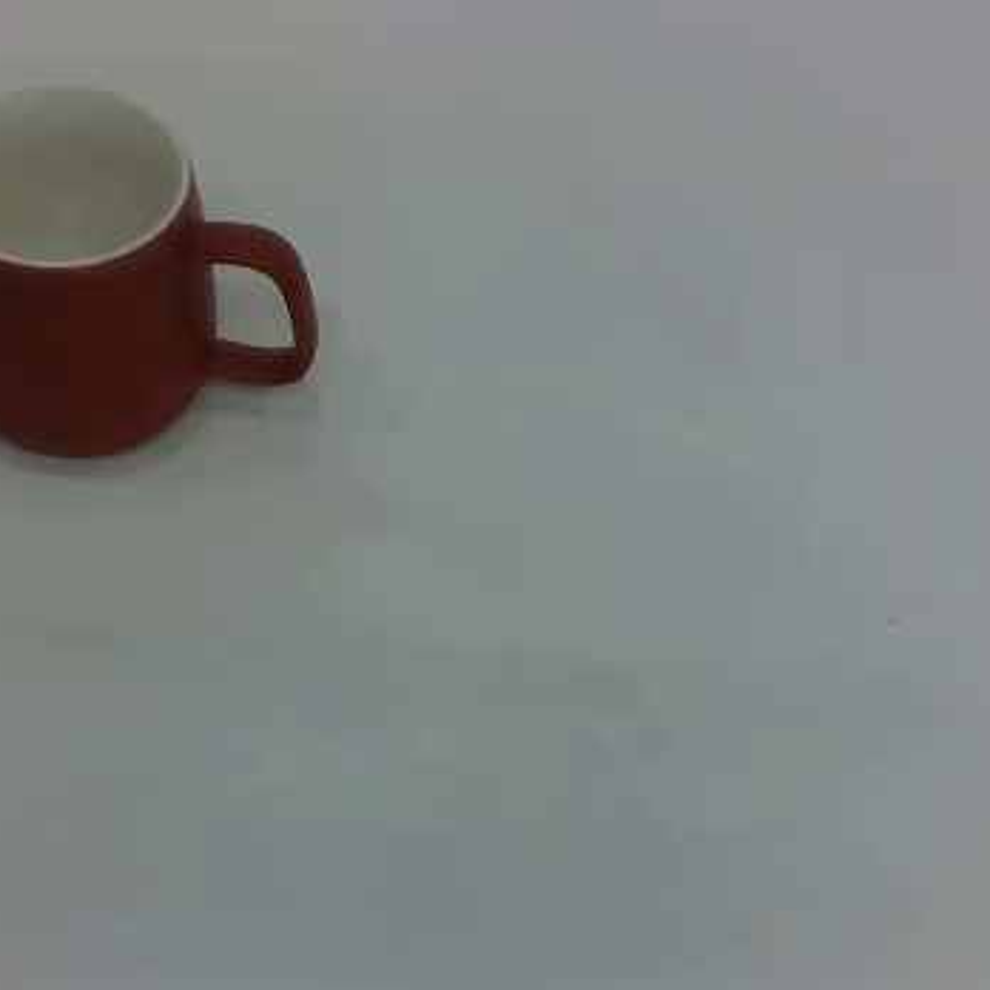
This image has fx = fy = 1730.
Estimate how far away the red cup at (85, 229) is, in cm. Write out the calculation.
Real size ≈ 11.0 cm
Edges: (28, 88), (164, 426)
Size in the image = sqrt((164 - 28)^2 + (426 - 88)^2) = 364 px
Depth = focal length * real size / size in the image = 1730 * 11.0 / 364 = 52.3 cm
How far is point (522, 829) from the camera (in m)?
0.515
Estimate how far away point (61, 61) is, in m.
0.669
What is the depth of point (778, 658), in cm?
55.2
